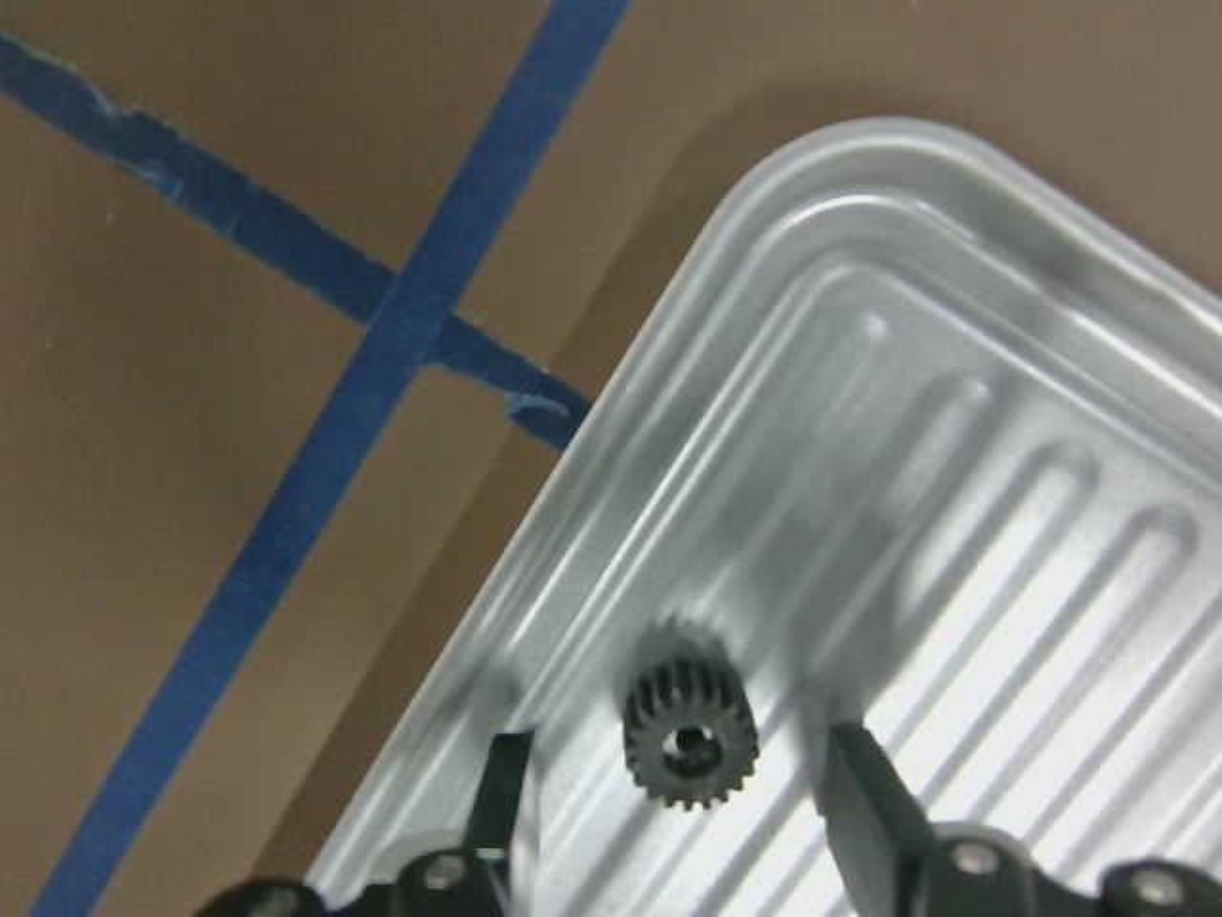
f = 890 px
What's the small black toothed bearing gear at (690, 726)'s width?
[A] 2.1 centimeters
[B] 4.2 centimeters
[A] 2.1 centimeters

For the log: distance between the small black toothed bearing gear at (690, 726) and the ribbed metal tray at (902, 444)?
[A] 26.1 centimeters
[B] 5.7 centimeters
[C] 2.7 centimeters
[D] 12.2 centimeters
[B] 5.7 centimeters

